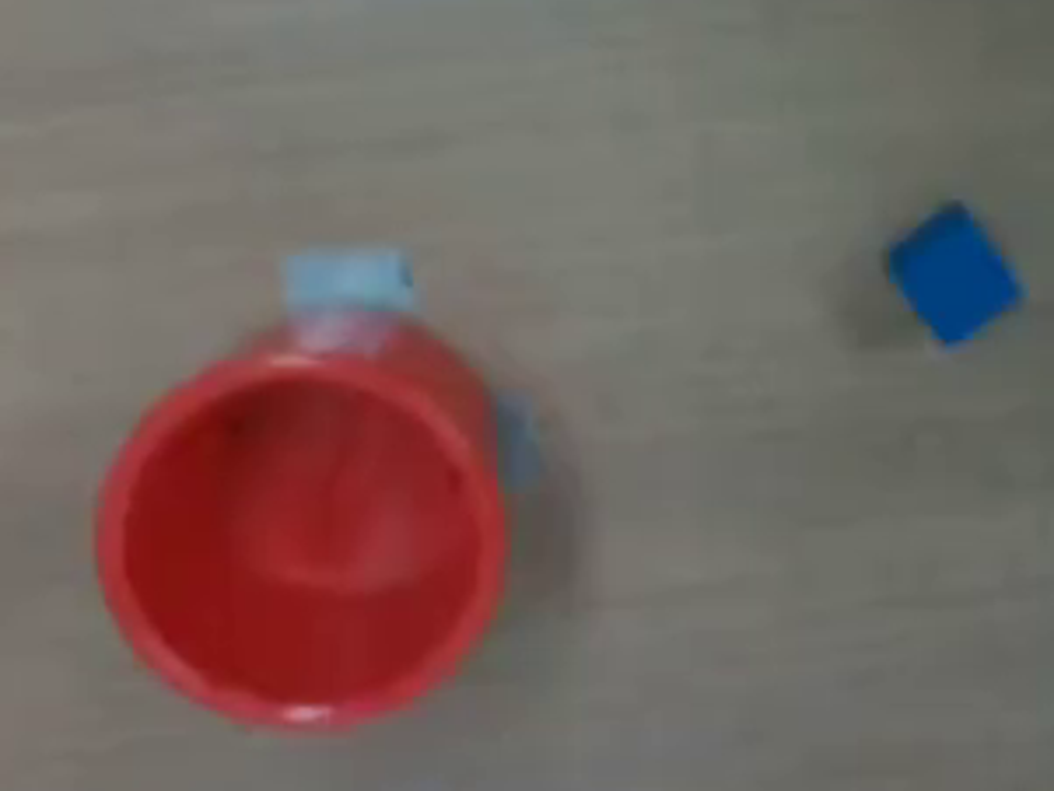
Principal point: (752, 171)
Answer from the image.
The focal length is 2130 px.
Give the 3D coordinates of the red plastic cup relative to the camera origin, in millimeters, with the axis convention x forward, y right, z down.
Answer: (575, -121, 95)
